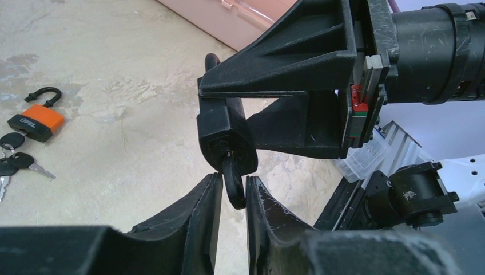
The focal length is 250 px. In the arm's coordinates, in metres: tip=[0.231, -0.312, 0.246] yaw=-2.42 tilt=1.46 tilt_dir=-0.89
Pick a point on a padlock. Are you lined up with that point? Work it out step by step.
Padlock: pixel (39, 120)
Going straight down, the gripper lands at: (233, 179)
Gap right in the image ≈ -0.215 m
Gap up in the image ≈ 0.141 m
Image right, in the arm's axes = (cos(yaw), sin(yaw)) = (cos(-2.42), sin(-2.42)) = (-0.751, -0.661)
Image up, in the arm's axes = (-sin(yaw), cos(yaw)) = (0.661, -0.751)
Move = gap right · image right + gap up · image up = -0.215 · (-0.751, -0.661) + 0.141 · (0.661, -0.751) = (0.255, 0.036) m
New position = tip + move = (0.231, -0.312) + (0.255, 0.036) = (0.486, -0.276) m
Distance to move = √(0.255² + 0.036²) = 0.258 m
Lined up (within 0.02 m)? 0.258 ≥ 0.02, so no
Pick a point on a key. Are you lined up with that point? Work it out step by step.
Key: pixel (20, 160)
Going straight down, the gripper lands at: (233, 179)
Gap right in the image ≈ -0.218 m
Gap up in the image ≈ 0.090 m
Image right, in the arm's axes = (cos(yaw), sin(yaw)) = (cos(-2.42), sin(-2.42)) = (-0.751, -0.661)
Image up, in the arm's axes = (-sin(yaw), cos(yaw)) = (0.661, -0.751)
Move = gap right · image right + gap up · image up = -0.218 · (-0.751, -0.661) + 0.090 · (0.661, -0.751) = (0.223, 0.077) m
New position = tip + move = (0.231, -0.312) + (0.223, 0.077) = (0.454, -0.235) m
Distance to move = √(0.223² + 0.077²) = 0.236 m
Lined up (within 0.02 m)? 0.236 ≥ 0.02, so no
